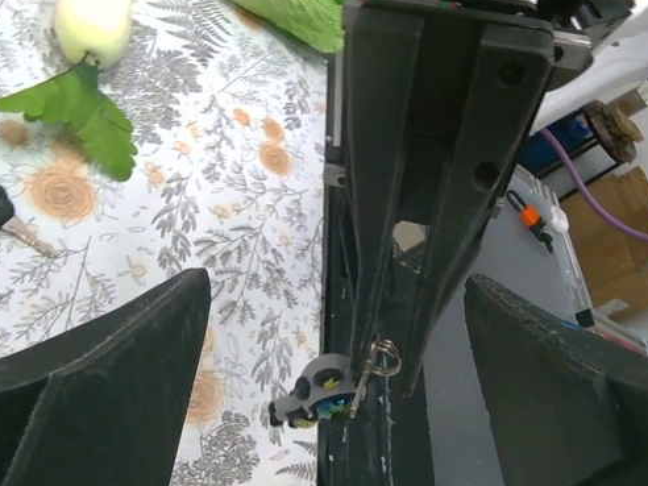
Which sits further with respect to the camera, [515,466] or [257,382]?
[257,382]

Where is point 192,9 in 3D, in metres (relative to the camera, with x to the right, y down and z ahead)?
(-0.147, -0.262, 0.571)

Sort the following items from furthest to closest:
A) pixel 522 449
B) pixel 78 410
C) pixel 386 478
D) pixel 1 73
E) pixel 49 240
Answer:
pixel 386 478, pixel 1 73, pixel 49 240, pixel 522 449, pixel 78 410

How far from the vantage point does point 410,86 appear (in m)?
0.158

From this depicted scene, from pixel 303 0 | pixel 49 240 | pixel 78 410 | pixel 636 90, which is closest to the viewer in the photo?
pixel 78 410

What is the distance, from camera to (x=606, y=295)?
2.084 metres

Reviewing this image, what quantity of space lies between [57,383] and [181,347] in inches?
2.09

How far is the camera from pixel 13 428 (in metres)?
0.064

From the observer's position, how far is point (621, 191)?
2227 mm

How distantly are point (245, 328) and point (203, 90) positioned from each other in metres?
0.251

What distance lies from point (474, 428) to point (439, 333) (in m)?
0.104

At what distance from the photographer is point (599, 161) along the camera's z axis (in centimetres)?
235.2

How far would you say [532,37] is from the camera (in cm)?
14.5

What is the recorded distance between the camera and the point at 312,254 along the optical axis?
509mm

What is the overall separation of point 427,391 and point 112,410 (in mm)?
470

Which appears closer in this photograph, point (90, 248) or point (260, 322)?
point (90, 248)

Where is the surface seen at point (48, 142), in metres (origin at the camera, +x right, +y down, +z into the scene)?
(-0.206, -0.075, 0.386)

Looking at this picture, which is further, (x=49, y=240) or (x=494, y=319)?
(x=49, y=240)

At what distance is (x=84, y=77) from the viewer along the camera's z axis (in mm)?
400

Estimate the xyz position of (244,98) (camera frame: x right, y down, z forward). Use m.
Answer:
(-0.086, -0.157, 0.554)

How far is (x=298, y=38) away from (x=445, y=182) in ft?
1.911

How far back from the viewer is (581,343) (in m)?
0.091

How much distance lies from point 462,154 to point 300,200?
0.380 metres
